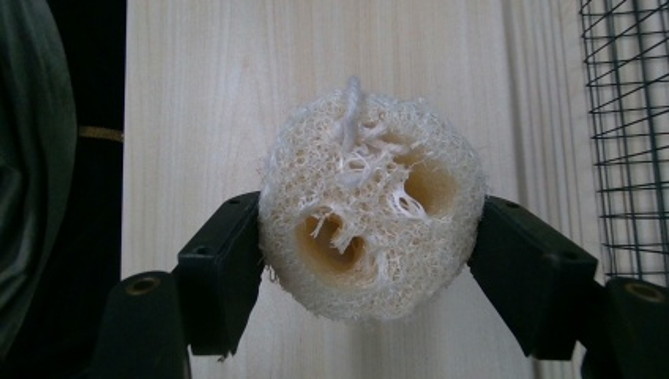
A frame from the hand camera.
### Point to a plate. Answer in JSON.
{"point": null}

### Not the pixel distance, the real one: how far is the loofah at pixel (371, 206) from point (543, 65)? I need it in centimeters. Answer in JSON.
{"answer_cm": 15.4}

